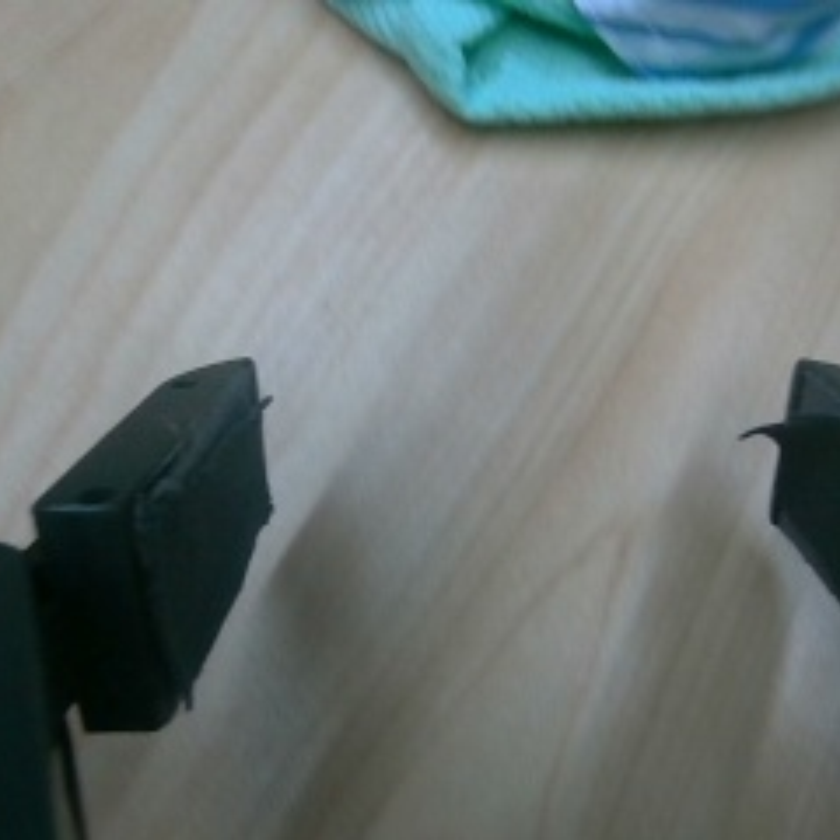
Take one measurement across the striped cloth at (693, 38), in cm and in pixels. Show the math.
True size: about 4.2 cm
Opposite edges: (600, 38), (827, 38)
Size in the image = 827 - 600 = 227 px
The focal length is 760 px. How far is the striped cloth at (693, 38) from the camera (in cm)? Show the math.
Distance = focal length * true size / size in the image = 760 * 4.2 / 227 = 14.1 cm
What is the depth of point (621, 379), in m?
0.122
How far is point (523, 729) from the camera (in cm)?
10.3
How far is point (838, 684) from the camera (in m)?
0.105
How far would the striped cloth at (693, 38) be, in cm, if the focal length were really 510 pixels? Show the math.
Distance = focal length * true size / size in the image = 510 * 4.2 / 227 = 9.4 cm
